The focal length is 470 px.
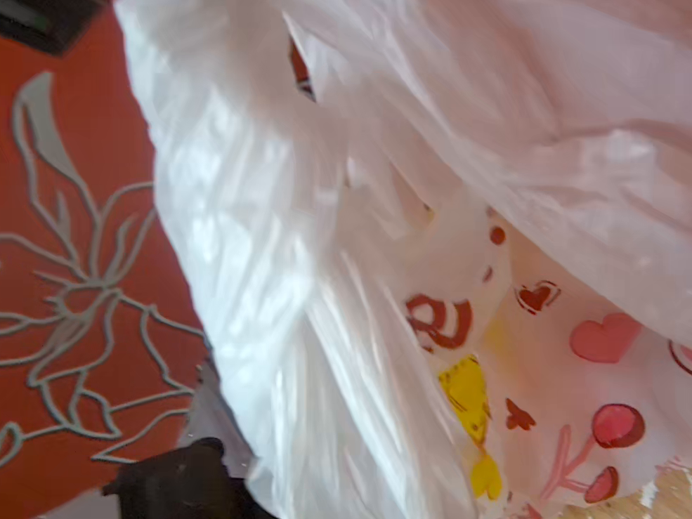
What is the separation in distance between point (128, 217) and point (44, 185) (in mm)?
76

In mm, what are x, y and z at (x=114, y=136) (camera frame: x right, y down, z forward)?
(-237, -120, 599)

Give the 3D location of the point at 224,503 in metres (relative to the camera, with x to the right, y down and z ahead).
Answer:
(-0.078, 0.155, 0.336)

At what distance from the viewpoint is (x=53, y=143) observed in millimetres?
579

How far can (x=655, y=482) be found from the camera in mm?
207

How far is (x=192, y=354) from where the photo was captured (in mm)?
690

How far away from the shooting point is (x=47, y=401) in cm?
63.0

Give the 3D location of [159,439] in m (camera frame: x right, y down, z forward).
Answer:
(-0.240, 0.230, 0.697)

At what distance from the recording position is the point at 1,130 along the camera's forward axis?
0.561m

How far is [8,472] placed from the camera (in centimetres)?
62.8

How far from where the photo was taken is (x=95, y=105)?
1.921ft

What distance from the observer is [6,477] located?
62.9 cm

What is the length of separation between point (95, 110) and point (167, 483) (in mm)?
394

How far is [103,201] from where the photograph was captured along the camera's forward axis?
60.9 centimetres
